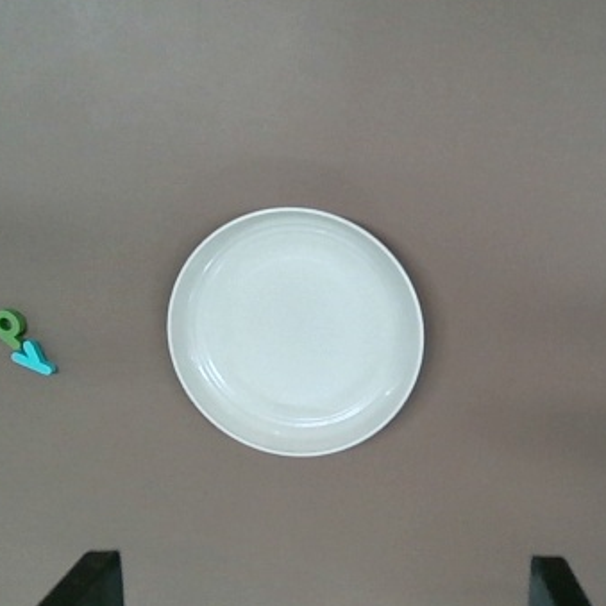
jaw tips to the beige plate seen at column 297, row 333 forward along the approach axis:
390 millimeters
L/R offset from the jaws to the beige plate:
left by 49 millimeters
